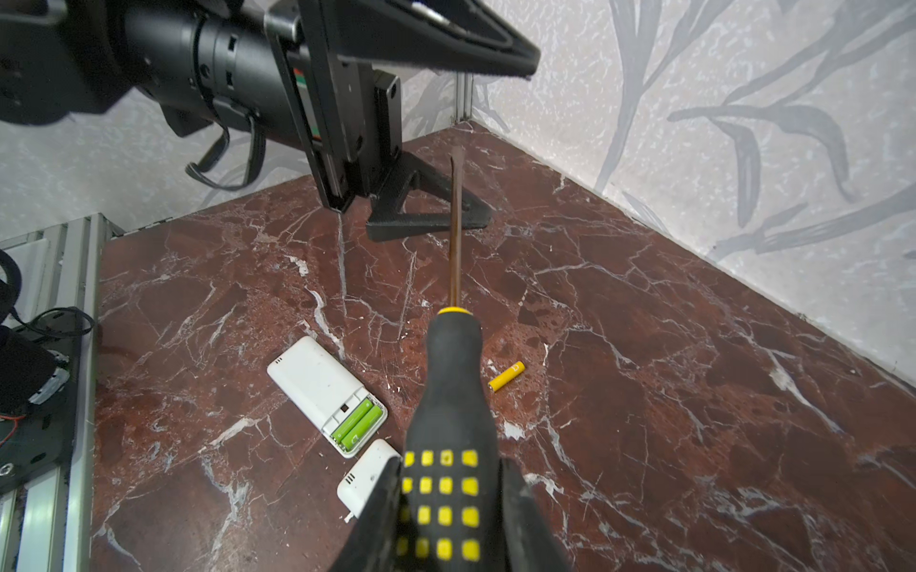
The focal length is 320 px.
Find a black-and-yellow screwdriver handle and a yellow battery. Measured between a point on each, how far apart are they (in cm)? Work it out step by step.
Black-and-yellow screwdriver handle: at (450, 535), depth ≈ 6.1 cm
Yellow battery: at (510, 374), depth ≈ 33.8 cm
Difference in the image plane ≈ 7.8 cm
Depth difference = 33.8 - 6.1 = 27.7 cm
Distance = √(difference in the image plane² + depth difference²) = √(7.8² + 27.7²) = 28.8 cm
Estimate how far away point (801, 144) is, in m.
0.361
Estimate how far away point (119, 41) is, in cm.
15.3
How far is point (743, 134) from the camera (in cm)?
39.9
